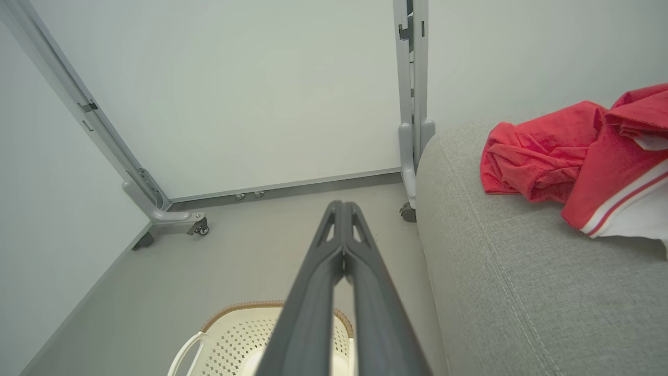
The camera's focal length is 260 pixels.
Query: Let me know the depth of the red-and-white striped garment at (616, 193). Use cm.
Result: Approx. 22.9 cm
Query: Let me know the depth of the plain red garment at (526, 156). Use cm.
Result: Approx. 27.4 cm
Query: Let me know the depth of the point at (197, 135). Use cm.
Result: Approx. 89.4 cm
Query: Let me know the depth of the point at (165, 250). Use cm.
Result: Approx. 97.7 cm
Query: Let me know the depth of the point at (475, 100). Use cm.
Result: Approx. 76.2 cm
